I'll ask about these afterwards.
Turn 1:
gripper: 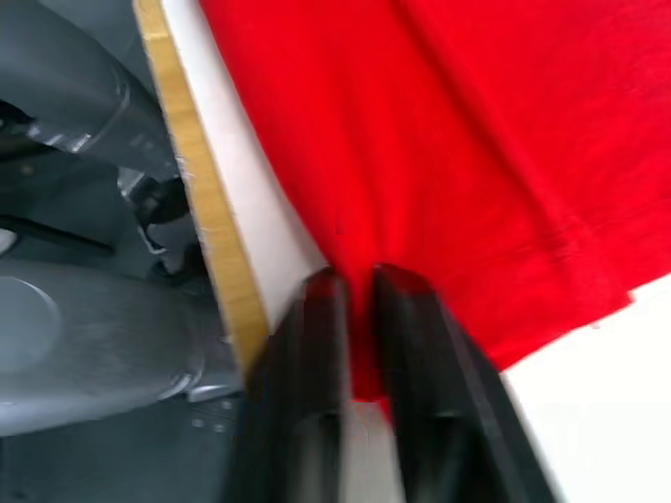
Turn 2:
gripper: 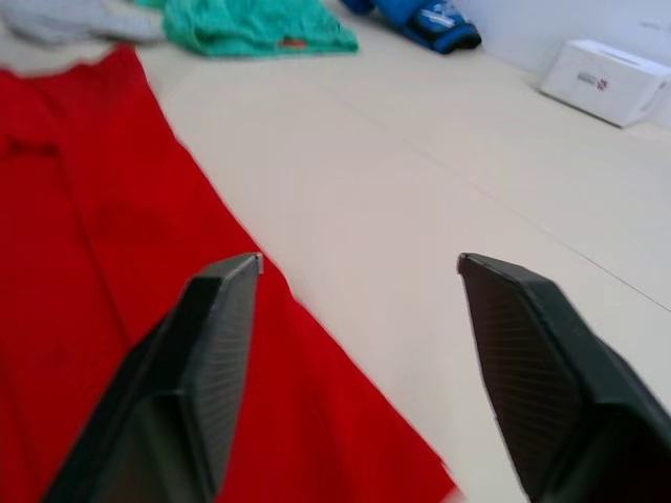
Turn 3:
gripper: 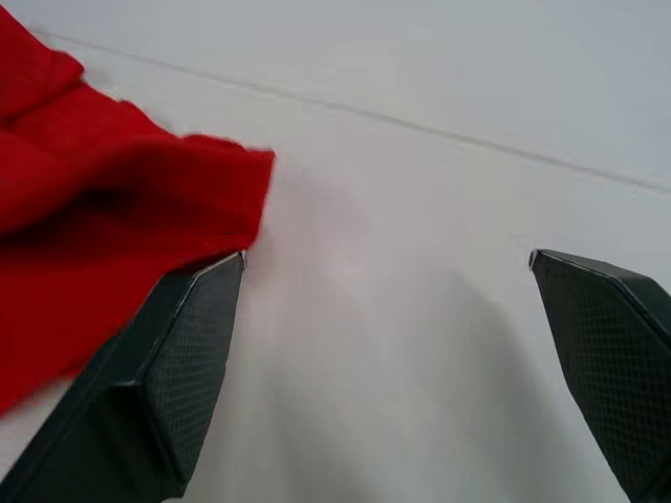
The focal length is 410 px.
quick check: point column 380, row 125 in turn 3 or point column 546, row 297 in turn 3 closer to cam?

Point column 546, row 297 in turn 3, it seems.

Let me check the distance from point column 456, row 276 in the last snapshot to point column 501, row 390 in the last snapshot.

It's about 3.6 centimetres.

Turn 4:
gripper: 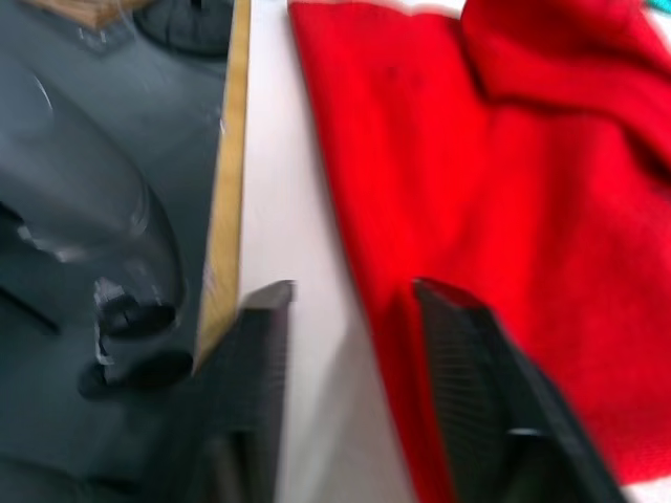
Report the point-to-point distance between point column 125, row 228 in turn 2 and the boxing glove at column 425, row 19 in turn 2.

Around 62.0 centimetres, point to point.

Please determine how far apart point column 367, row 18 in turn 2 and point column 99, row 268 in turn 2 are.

About 74.2 centimetres apart.

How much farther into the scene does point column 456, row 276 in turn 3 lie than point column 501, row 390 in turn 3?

Approximately 2.3 centimetres.

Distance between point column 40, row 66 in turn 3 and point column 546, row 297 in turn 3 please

About 22.0 centimetres apart.

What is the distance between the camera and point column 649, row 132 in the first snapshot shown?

Its depth is about 11.2 centimetres.

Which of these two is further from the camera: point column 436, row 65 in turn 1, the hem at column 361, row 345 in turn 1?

I'd go with point column 436, row 65 in turn 1.

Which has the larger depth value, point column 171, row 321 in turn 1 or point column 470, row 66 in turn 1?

Point column 171, row 321 in turn 1.

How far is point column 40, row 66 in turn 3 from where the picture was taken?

That's 18.0 centimetres.

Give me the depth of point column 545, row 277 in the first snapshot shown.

Roughly 9.7 centimetres from the viewpoint.

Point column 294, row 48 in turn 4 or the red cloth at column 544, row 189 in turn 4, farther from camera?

Point column 294, row 48 in turn 4 is more distant.

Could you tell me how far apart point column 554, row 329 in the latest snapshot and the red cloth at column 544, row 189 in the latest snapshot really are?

5.3 centimetres

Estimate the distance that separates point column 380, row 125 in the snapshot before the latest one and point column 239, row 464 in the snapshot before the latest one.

Approximately 13.6 centimetres.

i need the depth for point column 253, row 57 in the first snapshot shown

Point column 253, row 57 in the first snapshot shown sits about 12.3 centimetres away.

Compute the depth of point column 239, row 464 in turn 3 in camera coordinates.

Around 9.2 centimetres.

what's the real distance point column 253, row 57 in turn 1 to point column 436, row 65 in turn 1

Roughly 5.6 centimetres in a straight line.

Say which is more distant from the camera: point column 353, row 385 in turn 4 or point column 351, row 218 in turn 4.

The more distant is point column 351, row 218 in turn 4.

